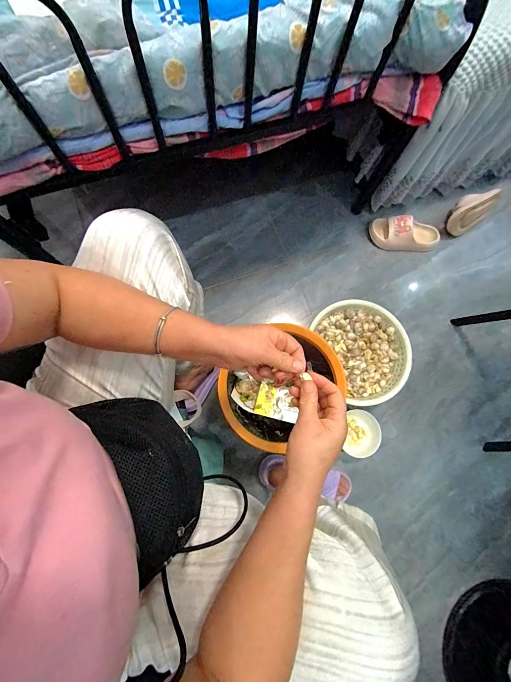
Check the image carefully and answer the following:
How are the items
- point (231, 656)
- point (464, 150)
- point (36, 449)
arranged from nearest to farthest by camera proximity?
point (36, 449)
point (231, 656)
point (464, 150)

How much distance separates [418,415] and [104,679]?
0.888 meters

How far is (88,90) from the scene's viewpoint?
40.1cm

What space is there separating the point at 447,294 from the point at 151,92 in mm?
975

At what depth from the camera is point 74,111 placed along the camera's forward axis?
16.09 inches

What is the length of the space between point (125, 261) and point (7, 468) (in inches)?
10.67

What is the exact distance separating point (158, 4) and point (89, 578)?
849 mm

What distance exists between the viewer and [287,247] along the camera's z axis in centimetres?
96.7

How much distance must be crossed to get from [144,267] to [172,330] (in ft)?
0.374

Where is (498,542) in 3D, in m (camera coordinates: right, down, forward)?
(0.652, 0.541, 0.758)

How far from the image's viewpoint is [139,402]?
0.442m

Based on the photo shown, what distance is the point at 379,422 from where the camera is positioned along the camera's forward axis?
0.828 meters

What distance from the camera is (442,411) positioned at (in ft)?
2.801

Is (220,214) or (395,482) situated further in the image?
(220,214)

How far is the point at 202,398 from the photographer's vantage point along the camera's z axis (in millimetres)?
802

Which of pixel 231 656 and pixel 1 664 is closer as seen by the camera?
pixel 1 664

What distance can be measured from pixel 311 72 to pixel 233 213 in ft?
1.689

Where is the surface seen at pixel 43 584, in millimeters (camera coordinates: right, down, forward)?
(-139, 159, 185)

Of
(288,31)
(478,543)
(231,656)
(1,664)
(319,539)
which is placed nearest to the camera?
(1,664)

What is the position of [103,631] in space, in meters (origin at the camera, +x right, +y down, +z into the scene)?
(-0.105, 0.200, 0.195)

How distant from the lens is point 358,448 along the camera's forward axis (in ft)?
2.593

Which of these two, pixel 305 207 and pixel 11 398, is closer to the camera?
pixel 11 398

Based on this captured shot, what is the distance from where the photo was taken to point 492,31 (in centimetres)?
58.6
